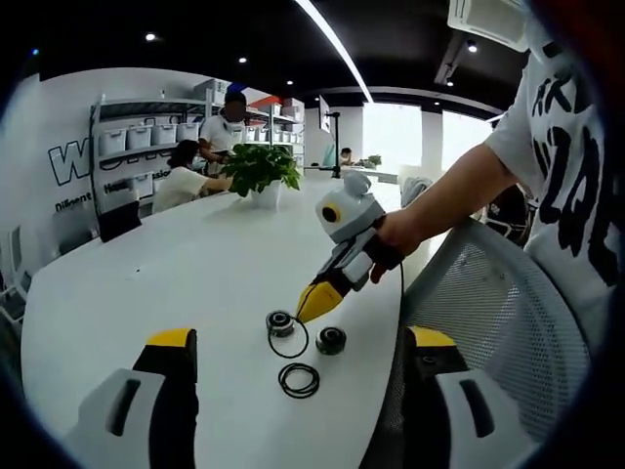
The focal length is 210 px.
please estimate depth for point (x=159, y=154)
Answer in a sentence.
It's 6.9 feet away.

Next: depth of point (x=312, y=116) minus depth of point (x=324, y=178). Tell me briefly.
10.5 feet farther.

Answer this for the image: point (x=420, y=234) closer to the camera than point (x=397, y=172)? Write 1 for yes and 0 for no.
1

